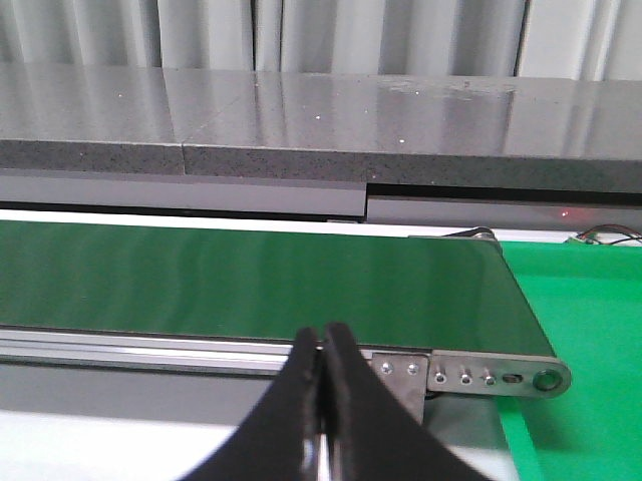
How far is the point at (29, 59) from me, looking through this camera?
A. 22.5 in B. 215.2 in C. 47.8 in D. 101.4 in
C
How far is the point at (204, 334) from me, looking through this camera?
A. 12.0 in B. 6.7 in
A
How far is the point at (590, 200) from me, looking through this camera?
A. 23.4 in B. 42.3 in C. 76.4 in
A
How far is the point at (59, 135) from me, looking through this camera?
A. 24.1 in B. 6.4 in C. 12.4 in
A
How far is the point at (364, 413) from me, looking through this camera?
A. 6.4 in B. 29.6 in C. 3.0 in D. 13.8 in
C
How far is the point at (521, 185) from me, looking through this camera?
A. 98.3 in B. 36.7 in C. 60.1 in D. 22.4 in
D
